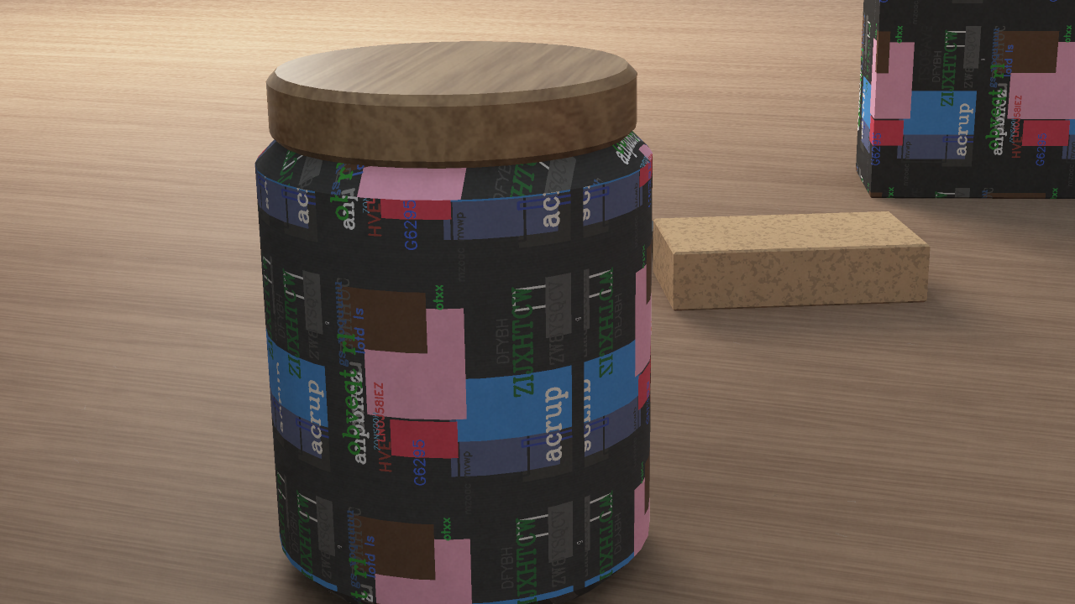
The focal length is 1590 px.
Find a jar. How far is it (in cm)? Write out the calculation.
Location: (458, 320)
Opposite edges: (265, 322), (650, 322)
Apparent size = 650 - 265 = 385 px
Real size: about 8.5 cm
Distance from the camera = focal length * real size / apparent size = 1590 * 8.5 / 385 = 35.1 cm
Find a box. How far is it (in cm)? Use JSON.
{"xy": [789, 261], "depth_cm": 55.8}
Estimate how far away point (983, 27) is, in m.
0.694
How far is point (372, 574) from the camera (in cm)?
34.1
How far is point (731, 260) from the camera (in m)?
0.556
